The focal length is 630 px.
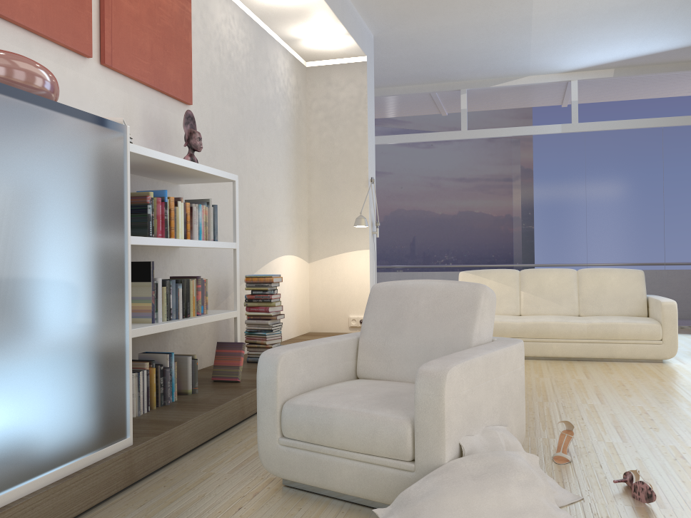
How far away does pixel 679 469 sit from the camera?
2.82 m

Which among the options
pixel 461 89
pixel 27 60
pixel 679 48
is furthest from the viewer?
pixel 461 89

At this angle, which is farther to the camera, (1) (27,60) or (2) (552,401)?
(2) (552,401)

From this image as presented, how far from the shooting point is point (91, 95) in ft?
11.8

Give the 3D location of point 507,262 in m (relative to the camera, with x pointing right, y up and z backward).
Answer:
(4.04, -0.08, -15.71)

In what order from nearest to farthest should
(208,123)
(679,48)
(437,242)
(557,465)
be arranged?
(557,465) < (208,123) < (679,48) < (437,242)

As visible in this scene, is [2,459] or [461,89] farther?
[461,89]

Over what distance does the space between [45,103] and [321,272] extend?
497 centimetres

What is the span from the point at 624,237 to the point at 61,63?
7.60 meters

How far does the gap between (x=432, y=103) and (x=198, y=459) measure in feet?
26.8

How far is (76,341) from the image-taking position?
244 centimetres

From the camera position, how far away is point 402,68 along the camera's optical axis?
28.3ft

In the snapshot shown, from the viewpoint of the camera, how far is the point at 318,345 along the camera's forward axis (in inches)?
115

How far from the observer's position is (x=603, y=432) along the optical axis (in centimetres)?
346

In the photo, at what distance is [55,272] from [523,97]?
29.0 feet

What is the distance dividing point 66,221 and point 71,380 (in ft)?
1.98

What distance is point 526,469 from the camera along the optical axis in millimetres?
2243

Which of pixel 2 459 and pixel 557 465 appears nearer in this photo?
pixel 2 459

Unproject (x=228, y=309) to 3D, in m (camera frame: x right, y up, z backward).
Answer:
(-0.96, -0.41, -5.21)

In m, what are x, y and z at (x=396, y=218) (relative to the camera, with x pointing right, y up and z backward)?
(1.16, 0.92, -14.42)

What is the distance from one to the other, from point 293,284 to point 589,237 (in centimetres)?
454

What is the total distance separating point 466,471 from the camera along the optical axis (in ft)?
7.17

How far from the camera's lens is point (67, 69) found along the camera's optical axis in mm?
3399
